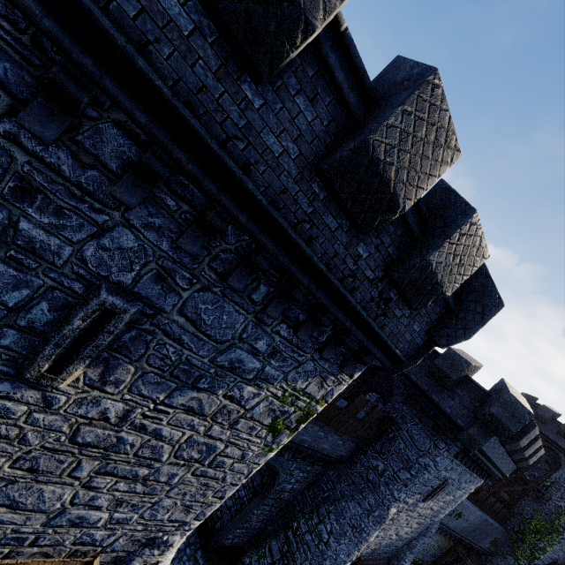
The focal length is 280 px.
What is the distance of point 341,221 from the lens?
4.55 meters

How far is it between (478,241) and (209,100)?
202 inches

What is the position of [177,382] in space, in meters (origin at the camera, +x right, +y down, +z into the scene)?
(-2.00, 1.92, 5.41)

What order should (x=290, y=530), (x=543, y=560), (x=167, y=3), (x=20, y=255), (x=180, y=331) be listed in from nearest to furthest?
1. (x=167, y=3)
2. (x=20, y=255)
3. (x=180, y=331)
4. (x=290, y=530)
5. (x=543, y=560)

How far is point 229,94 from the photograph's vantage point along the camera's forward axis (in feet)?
10.5

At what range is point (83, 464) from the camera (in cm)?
546

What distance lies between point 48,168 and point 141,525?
833 cm

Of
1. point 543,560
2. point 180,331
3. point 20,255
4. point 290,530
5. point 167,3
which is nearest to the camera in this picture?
point 167,3

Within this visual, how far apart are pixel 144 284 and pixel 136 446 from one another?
3.72 meters

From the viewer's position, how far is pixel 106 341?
4.30 m

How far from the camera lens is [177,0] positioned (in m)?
2.69

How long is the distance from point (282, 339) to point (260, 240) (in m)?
2.52

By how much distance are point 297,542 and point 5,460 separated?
15686 mm

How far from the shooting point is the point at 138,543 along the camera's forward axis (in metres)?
7.33

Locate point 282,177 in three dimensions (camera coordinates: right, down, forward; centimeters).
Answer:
(1, -143, 386)

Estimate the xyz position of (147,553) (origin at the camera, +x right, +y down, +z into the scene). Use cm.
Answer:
(-358, 723, 752)

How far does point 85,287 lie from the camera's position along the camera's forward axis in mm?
4008

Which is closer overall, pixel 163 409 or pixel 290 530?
pixel 163 409

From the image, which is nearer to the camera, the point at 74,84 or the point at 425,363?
the point at 74,84

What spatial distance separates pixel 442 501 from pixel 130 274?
891 inches

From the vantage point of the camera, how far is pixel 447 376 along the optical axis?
1466 centimetres

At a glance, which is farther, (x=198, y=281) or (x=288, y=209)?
(x=198, y=281)

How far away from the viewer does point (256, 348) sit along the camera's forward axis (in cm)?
577
